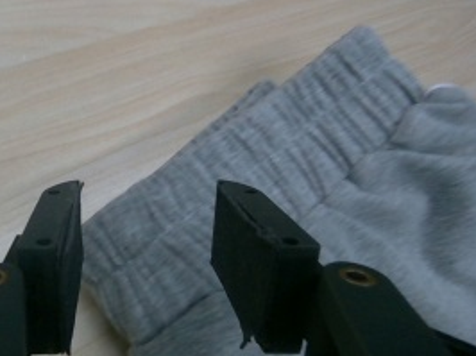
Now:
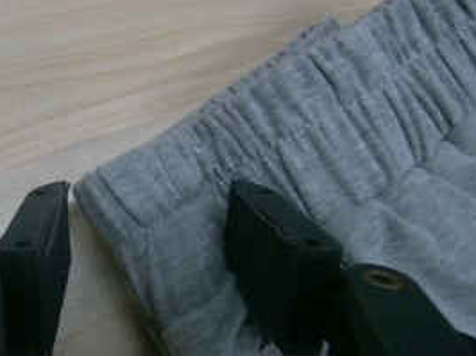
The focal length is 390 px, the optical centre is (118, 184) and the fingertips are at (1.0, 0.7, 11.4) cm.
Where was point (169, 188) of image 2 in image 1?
[157, 217]
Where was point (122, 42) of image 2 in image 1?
[105, 109]
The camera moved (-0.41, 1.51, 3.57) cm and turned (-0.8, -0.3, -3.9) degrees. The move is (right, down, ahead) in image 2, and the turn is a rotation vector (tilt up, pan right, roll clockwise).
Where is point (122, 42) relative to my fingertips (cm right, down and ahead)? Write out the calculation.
In image 1: (105, 109)
Lens distortion: small
Corrected for the turn = (105, 109) rotated by (0.8, 0.3, 3.9) degrees = (112, 103)
Shift in y = 103 - 42 = 61 px
Pixels from centre = 103 - 184 = -81 px
Depth = (focal length · move down - pixels from centre · move ahead) / shift = (390 · 1.51 - (-81) · 3.57) / 61 = (588.9 - (-289.17)) / 61 = 878.07 / 61 = 14.4 cm
Right of the camera = (x - centre x) · depth / focal length = (122 - 118) · 14.4 / 390 = 0.1 cm
Down from the camera = (y - centre y) · depth / focal length = (42 - 184) · 14.4 / 390 = -5.2 cm
Offset = (right, down, depth) - fingertips = (0.1, -5.2, 14.4) - (1.0, 0.7, 11.4) = (-0.9, -5.9, 3.0) cm
Is that point where the fingertips would close? no
